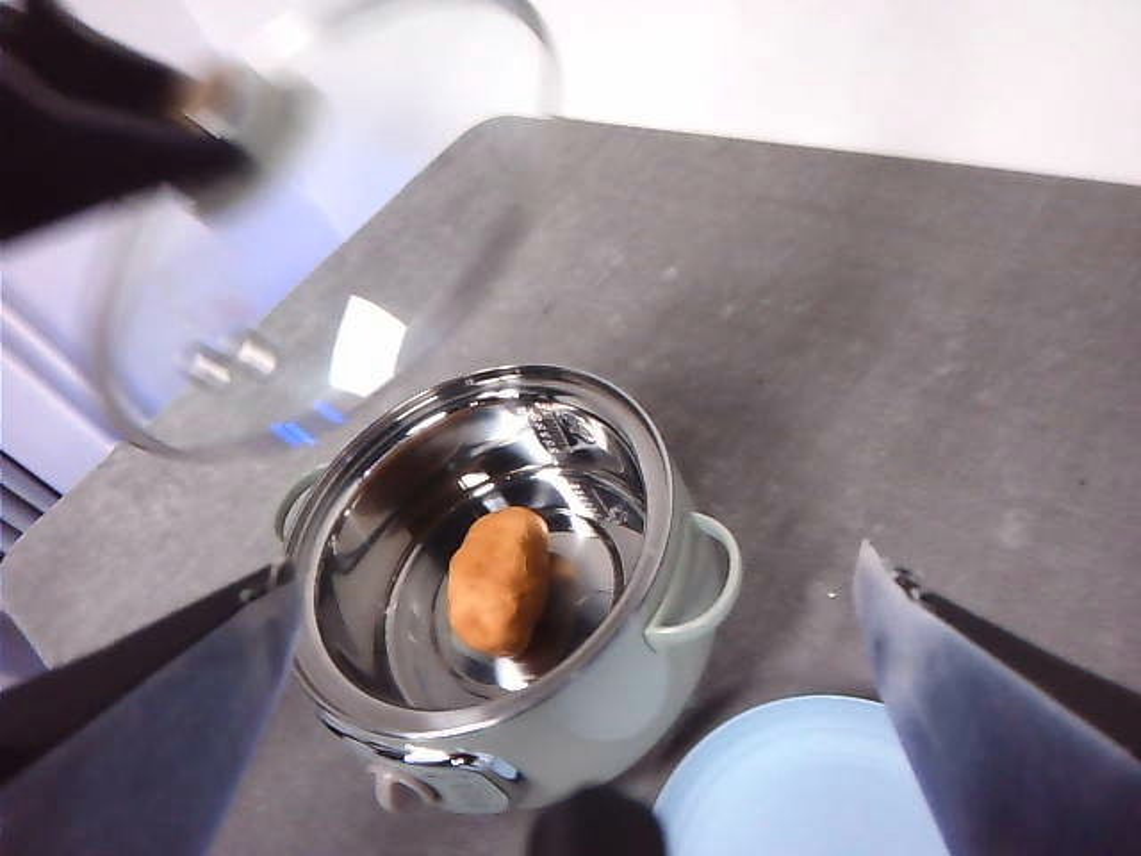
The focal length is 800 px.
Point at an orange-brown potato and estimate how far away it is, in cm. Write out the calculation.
Position in the image: (498, 582)
Opposite edges: (482, 654), (515, 508)
Size in pixels = sqrt((515 - 482)**2 + (654 - 508)**2) = 150 px
Real size ~ 8.9 cm
Distance = focal length * real size / size in pixels = 800 * 8.9 / 150 = 47.5 cm
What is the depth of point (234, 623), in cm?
10.3
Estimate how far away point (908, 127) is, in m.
0.719
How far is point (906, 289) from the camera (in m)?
0.640
